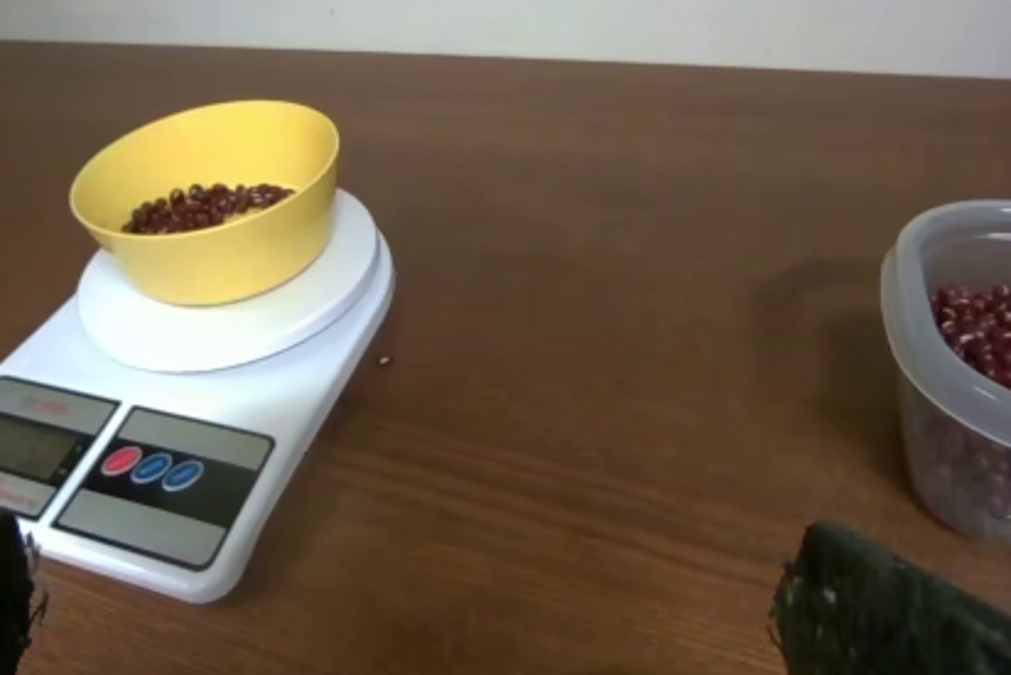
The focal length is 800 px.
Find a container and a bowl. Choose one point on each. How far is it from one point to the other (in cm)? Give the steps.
Container: pixel (975, 467), depth: about 23.9 cm
Bowl: pixel (214, 249), depth: about 31.0 cm
Offset across the image: about 25.6 cm
Depth offset = 31.0 - 23.9 = 7.1 cm
Straight-line distance = sqrt(offset across the image^2 + depth offset^2) = sqrt(25.6^2 + 7.1^2) = 26.6 cm
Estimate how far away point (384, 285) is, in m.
0.372
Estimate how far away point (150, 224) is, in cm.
37.7
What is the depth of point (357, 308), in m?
0.357
